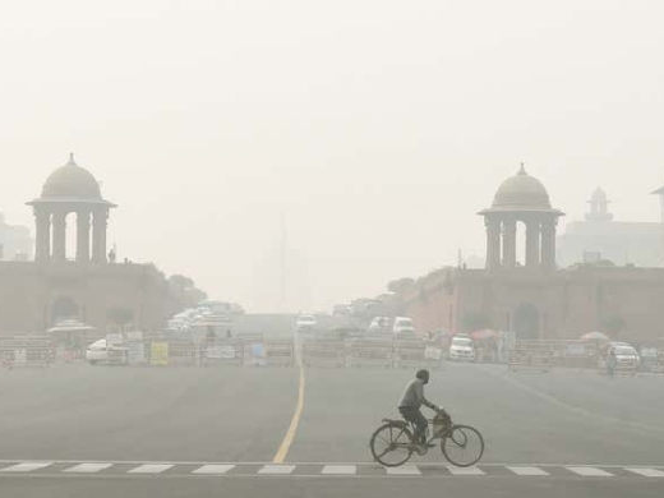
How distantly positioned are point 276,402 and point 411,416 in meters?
23.2

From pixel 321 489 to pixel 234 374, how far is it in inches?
1912

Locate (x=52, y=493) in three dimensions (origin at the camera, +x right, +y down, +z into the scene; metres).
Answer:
(-4.07, 3.57, 21.83)

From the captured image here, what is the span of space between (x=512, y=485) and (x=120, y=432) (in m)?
15.1

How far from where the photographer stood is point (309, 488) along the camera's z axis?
2295 cm

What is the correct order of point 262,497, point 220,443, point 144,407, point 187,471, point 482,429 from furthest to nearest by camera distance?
1. point 144,407
2. point 482,429
3. point 220,443
4. point 187,471
5. point 262,497

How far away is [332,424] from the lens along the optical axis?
40204 millimetres

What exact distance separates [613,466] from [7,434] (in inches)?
585

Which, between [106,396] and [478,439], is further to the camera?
[106,396]

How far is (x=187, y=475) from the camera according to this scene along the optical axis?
25379 millimetres

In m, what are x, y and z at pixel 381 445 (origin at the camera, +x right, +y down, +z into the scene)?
(0.92, 3.67, 28.15)

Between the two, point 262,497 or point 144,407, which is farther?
point 144,407

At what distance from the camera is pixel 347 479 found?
24.8 m

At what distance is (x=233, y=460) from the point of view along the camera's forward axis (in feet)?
94.5

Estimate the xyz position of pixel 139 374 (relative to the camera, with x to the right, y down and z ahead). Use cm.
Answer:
(-897, 587, 6996)

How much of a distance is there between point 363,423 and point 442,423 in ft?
44.2

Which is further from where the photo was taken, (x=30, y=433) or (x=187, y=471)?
(x=30, y=433)

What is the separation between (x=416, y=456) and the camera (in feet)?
99.7

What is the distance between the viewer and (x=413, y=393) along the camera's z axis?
1072 inches

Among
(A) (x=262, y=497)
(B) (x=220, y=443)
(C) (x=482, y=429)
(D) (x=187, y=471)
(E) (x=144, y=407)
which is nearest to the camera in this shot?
(A) (x=262, y=497)

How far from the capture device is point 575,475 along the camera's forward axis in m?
26.2

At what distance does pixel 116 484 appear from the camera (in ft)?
77.3

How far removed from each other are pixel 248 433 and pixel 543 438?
7089 millimetres
